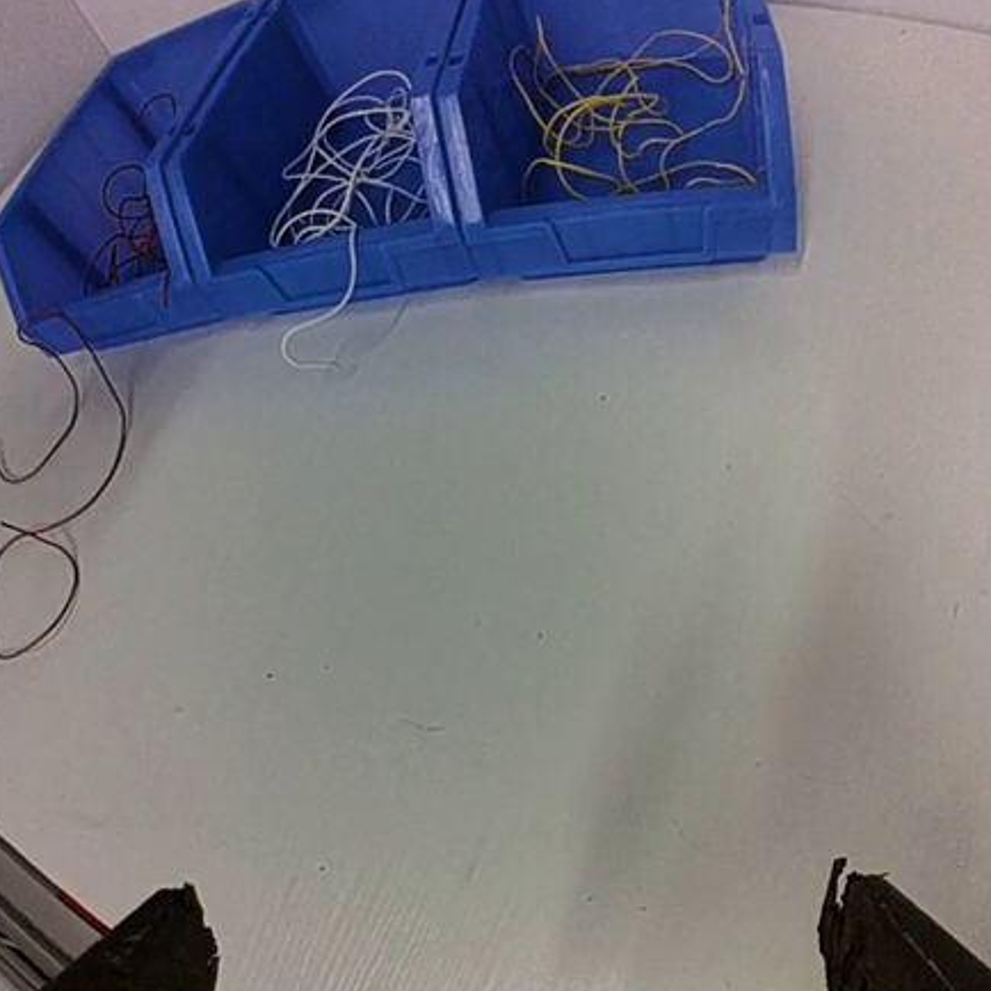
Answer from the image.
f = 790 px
> to reach the blue bin seen at (524, 224) the gripper should move how much each direction in its frame
[mm] Reply in plain English.
About 6 millimeters to the right, 67 millimeters up and 304 millimeters forward.
